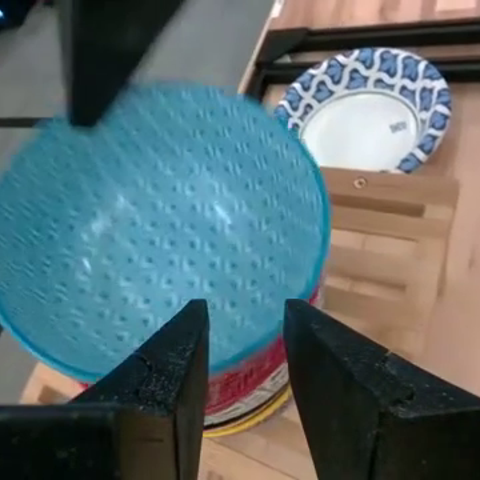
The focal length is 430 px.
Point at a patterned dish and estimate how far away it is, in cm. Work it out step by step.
Position in the image: (364, 107)
Endpoints: (280, 101), (450, 114)
Size in the image = sqrt((450 - 280)^2 + (114 - 101)^2) = 170 px
True size ≈ 18.4 cm
Distance = focal length * true size / size in the image = 430 * 18.4 / 170 = 46.5 cm
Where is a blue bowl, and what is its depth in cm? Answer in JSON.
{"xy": [156, 211], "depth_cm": 18.6}
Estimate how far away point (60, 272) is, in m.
0.169
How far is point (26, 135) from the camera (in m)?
2.384
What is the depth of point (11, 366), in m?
1.709
